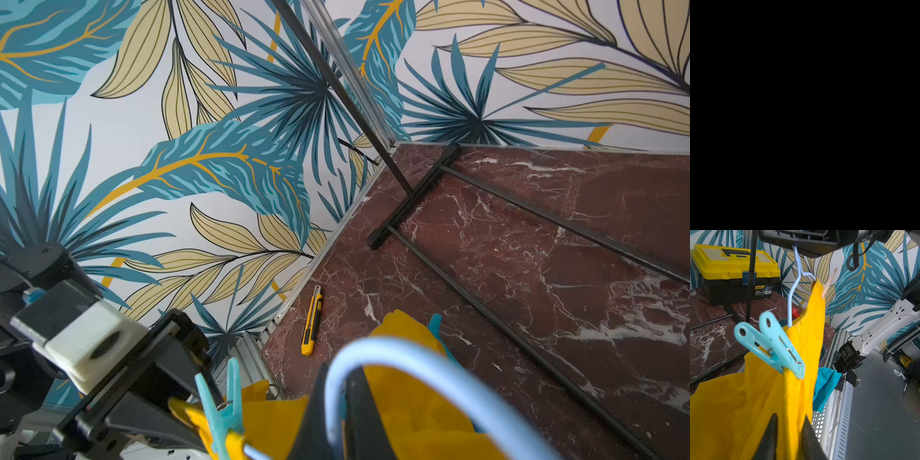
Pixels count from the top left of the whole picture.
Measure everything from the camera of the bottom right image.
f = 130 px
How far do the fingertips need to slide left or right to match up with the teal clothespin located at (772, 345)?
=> Should be 1.0 centimeters left.
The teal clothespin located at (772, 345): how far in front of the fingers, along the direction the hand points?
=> About 0.9 centimeters, forward only.
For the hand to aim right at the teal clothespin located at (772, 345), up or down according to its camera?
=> Move up in the image.
